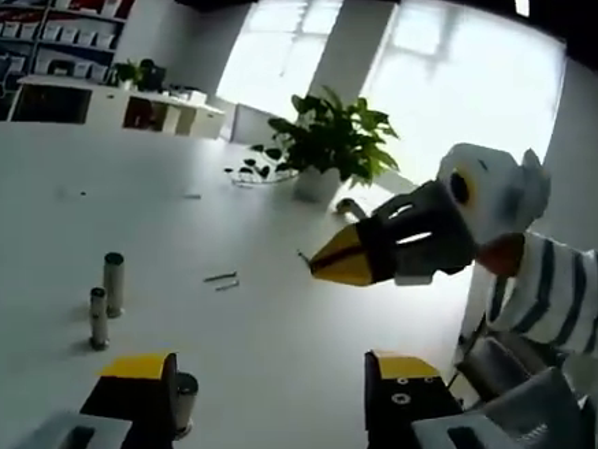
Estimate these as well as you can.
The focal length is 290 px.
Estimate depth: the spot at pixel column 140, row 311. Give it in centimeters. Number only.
25.6
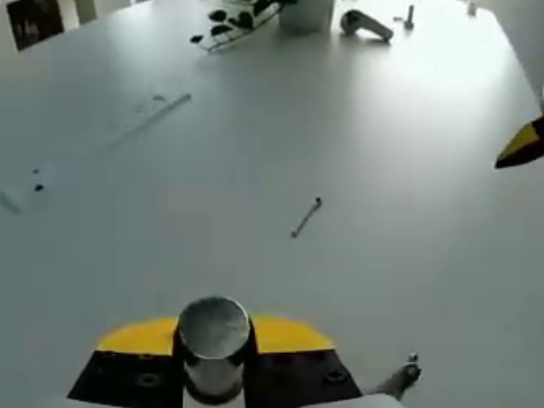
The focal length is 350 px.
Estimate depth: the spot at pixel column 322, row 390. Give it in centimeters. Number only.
7.4
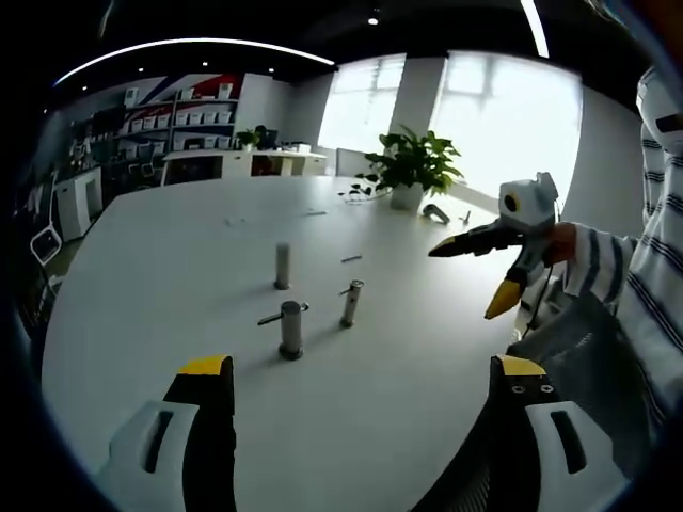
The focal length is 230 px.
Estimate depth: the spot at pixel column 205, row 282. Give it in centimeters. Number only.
28.1
